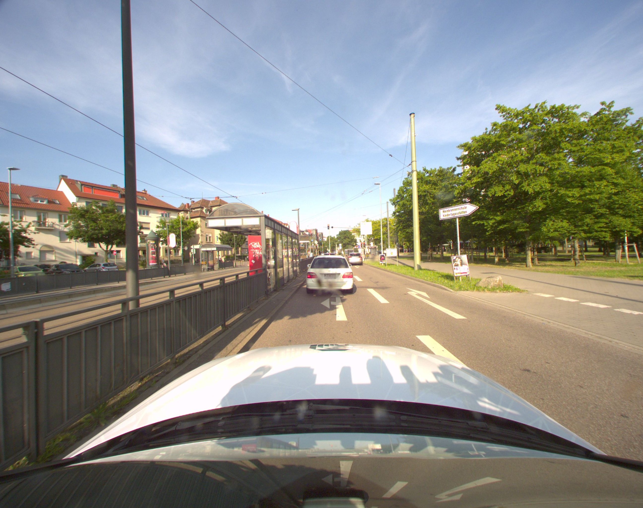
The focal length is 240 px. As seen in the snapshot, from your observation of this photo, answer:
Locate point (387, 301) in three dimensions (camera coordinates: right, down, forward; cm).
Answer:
(193, 152, 756)

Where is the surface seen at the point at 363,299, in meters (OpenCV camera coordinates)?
(1.25, 1.53, 7.98)

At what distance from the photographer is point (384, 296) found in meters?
8.47

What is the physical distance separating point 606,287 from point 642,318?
401 centimetres

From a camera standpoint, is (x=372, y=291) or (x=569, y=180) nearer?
(x=372, y=291)

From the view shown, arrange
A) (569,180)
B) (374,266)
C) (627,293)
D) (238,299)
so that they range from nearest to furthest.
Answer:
(238,299)
(627,293)
(569,180)
(374,266)

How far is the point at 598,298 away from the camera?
6.51m

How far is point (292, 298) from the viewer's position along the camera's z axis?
27.5ft

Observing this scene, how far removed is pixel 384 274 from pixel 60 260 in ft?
174

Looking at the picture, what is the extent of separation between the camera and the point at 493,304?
6914 millimetres

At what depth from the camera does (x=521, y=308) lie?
6.26m

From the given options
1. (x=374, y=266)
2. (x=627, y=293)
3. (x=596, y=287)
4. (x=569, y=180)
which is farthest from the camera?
(x=374, y=266)

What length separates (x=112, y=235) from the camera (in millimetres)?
37010

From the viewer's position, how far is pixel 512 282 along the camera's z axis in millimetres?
9613

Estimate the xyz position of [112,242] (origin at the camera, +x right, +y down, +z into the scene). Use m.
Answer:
(-33.56, -1.53, 37.74)

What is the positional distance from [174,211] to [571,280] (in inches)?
2611

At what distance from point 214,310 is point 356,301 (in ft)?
15.0

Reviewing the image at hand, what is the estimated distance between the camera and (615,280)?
853 cm

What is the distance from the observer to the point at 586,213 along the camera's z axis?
14.7 meters

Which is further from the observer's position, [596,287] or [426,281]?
[426,281]

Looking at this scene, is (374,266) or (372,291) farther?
(374,266)

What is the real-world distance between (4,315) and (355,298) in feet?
38.0

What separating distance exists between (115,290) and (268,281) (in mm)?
9677
